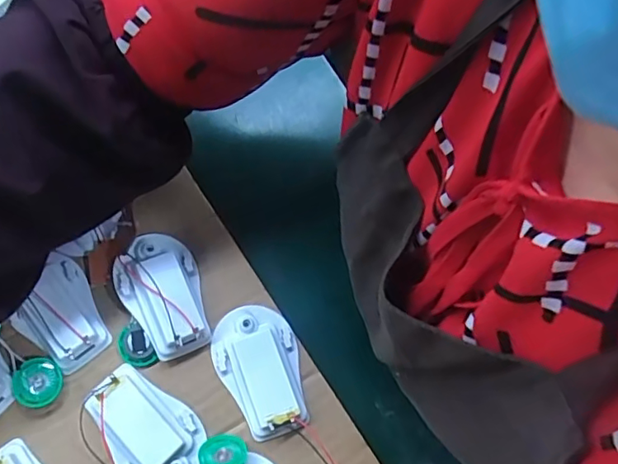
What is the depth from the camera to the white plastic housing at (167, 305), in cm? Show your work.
Edge pixels: (138, 235), (187, 354)
True size across the line of sight ~ 8.2 cm
Size in pixels = sqrt((187 - 138)**2 + (354 - 235)**2) = 129 px
Focal length ~ 550 px
Distance from the camera = focal length * true size / size in pixels = 550 * 8.2 / 129 = 35.0 cm
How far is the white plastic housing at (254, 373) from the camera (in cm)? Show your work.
Edge pixels: (233, 309), (293, 430)
True size across the line of sight ~ 8.4 cm
Size in pixels = sqrt((293 - 233)**2 + (430 - 309)**2) = 135 px
Distance from the camera = focal length * true size / size in pixels = 550 * 8.4 / 135 = 34.2 cm
